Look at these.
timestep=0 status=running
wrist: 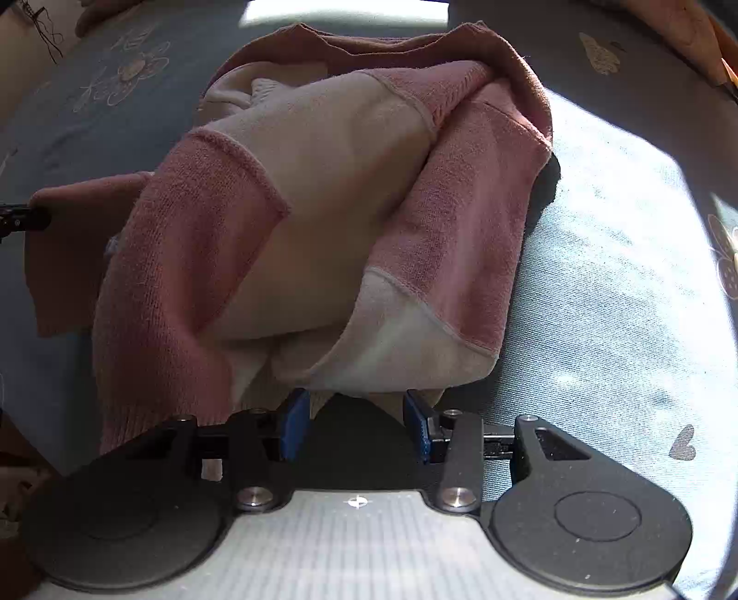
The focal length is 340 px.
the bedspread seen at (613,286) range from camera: 23.5 cm
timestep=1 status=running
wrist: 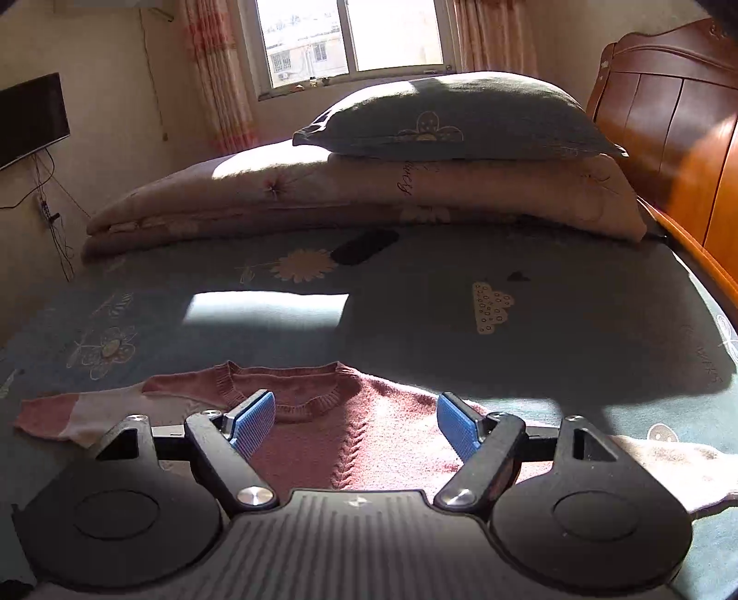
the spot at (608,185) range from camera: 60.1 cm
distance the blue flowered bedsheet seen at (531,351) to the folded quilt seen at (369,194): 50.7 cm
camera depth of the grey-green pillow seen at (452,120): 61.1 cm
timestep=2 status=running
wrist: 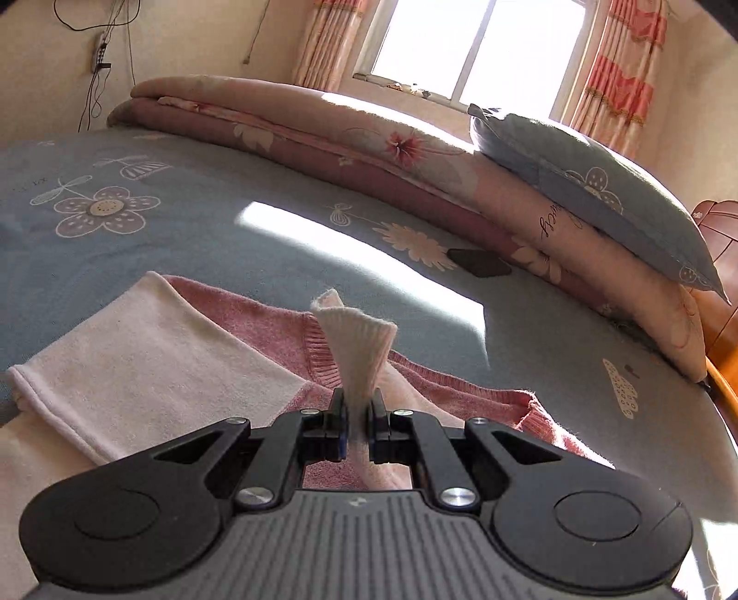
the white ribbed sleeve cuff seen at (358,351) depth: 12.1 cm
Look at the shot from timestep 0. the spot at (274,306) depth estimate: 16.9 cm
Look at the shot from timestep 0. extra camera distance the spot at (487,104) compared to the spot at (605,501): 17.3 cm
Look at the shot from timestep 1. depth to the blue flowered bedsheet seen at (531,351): 43.1 cm
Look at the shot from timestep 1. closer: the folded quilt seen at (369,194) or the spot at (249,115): The folded quilt seen at (369,194)
